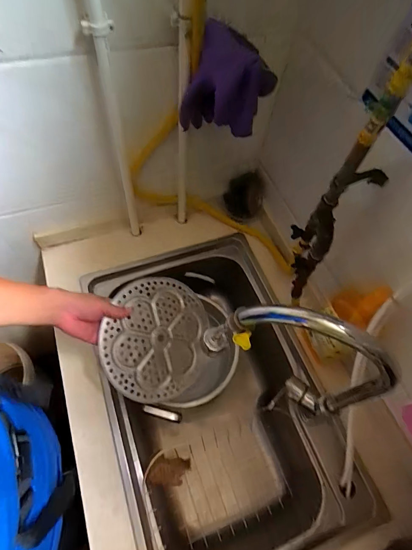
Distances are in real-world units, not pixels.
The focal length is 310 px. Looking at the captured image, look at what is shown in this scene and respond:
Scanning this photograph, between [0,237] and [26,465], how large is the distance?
53.5 centimetres

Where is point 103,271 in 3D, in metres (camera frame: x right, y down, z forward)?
(-0.252, -0.009, 0.771)

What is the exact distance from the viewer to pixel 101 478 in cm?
59.6

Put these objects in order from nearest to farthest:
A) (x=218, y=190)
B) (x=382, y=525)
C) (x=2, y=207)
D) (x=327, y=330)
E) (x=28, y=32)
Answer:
1. (x=327, y=330)
2. (x=28, y=32)
3. (x=382, y=525)
4. (x=2, y=207)
5. (x=218, y=190)

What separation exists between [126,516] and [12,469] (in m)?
0.316

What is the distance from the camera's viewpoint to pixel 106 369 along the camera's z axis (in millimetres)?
574

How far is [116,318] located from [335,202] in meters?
0.431

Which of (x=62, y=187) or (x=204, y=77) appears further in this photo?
(x=62, y=187)

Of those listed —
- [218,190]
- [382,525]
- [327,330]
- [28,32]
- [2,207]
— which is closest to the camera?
[327,330]

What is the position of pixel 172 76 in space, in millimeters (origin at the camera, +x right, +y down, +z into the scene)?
(-67, -397, 627)

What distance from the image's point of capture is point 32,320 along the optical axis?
490 millimetres

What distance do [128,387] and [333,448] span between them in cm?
43.2

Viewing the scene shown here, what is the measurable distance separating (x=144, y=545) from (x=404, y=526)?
453mm

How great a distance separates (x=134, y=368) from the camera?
0.600 meters

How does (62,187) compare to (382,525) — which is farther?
(62,187)

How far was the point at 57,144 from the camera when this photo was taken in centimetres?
61.9

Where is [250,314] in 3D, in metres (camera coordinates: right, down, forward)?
(0.056, 0.050, 0.395)

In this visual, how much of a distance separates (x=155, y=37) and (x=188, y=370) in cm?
59.1

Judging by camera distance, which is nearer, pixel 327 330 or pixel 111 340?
pixel 327 330

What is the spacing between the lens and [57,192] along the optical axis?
716 millimetres

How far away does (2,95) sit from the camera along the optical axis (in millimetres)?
485

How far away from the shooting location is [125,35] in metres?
0.446

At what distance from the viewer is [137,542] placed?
539 millimetres
